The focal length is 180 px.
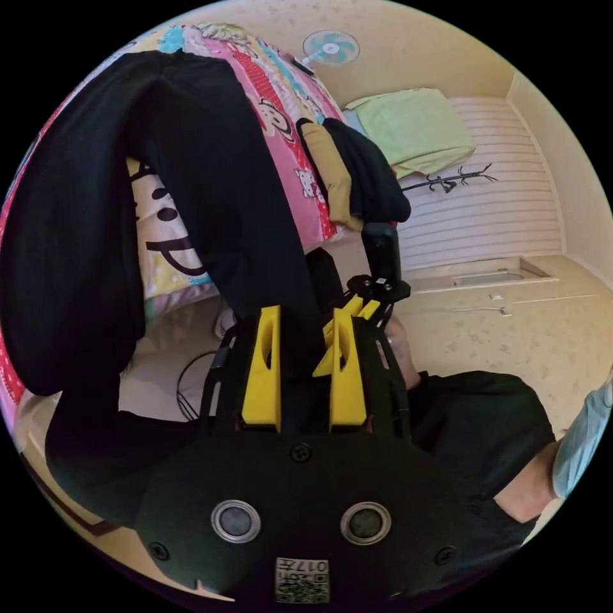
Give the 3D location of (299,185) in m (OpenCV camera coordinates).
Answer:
(-0.026, -0.287, 0.345)

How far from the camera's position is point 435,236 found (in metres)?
1.759

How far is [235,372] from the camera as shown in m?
0.078

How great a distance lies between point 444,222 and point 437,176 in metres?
0.543

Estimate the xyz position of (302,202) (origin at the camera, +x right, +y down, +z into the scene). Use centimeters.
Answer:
(-1.7, -24.5, 35.3)

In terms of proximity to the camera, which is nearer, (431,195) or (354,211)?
(354,211)

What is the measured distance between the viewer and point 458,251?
167.5 centimetres

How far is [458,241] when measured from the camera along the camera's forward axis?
63.56 inches

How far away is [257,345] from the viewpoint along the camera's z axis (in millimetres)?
91

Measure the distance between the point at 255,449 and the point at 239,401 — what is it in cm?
2.5

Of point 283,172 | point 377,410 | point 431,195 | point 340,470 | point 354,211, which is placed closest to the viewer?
point 340,470

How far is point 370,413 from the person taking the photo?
6.4 cm

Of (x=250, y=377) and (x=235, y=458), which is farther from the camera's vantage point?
(x=250, y=377)

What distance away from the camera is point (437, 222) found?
1.649 meters

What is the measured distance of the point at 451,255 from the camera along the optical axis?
5.774ft

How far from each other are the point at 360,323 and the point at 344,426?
0.063 m

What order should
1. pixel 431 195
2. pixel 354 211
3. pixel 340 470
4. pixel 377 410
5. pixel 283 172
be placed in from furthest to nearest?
pixel 431 195 > pixel 354 211 > pixel 283 172 > pixel 377 410 > pixel 340 470

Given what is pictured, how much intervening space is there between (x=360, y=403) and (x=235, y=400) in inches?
2.03

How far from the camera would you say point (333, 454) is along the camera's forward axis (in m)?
0.045

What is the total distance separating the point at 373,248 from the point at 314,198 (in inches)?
11.06

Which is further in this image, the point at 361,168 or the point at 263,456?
the point at 361,168

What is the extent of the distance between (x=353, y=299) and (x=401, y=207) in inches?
17.23

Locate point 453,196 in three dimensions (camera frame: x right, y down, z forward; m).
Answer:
(1.586, -1.298, 1.365)
